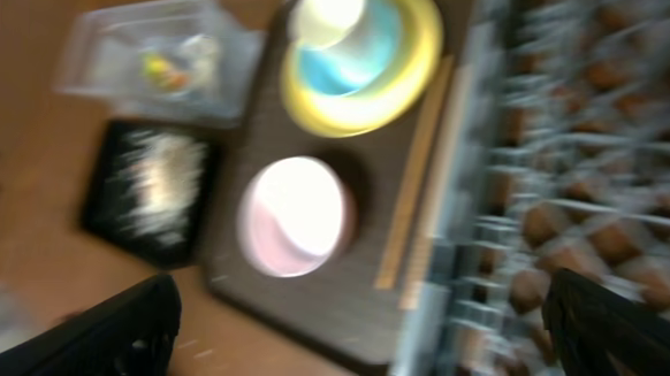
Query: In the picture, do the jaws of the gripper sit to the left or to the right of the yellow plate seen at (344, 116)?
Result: right
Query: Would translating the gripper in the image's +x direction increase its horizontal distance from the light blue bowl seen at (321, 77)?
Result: yes
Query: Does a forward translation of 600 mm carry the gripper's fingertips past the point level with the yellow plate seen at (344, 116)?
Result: yes
